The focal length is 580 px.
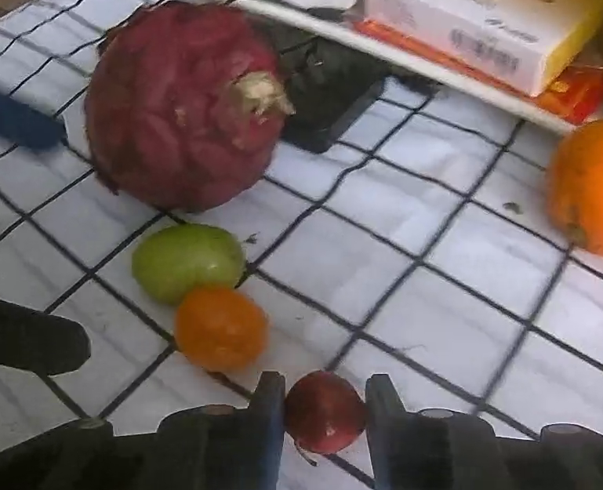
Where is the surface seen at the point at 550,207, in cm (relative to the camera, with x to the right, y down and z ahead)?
(9.8, -1.5, 21.8)

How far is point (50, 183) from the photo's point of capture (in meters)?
0.245

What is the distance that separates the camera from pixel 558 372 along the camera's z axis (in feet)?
0.600

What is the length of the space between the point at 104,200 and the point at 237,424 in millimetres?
160

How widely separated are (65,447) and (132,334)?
11.9cm

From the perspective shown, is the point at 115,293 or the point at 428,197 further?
the point at 428,197

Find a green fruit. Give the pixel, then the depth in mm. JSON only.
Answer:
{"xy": [188, 262], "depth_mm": 190}

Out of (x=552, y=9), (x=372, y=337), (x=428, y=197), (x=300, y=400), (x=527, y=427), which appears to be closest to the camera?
(x=300, y=400)

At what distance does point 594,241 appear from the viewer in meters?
0.199

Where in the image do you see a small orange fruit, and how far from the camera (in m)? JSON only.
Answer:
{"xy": [219, 328], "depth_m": 0.176}

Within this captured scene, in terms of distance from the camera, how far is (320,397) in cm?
14.4

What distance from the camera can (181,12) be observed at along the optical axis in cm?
19.6

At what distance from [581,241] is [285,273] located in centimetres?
11.2

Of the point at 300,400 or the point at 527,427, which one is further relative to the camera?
the point at 527,427

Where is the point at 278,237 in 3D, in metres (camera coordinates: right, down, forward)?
(-0.009, -0.003, 0.223)

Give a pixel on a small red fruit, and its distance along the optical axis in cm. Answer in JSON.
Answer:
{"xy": [324, 409], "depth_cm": 14.2}

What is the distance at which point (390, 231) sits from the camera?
0.224 meters

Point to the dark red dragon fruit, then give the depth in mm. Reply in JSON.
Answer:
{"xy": [183, 108], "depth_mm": 185}

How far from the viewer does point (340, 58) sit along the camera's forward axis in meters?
0.285

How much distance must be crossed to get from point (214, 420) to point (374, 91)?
206mm

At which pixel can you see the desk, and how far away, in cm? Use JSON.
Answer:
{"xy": [490, 296], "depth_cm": 20.3}

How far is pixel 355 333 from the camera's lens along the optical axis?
7.70 inches
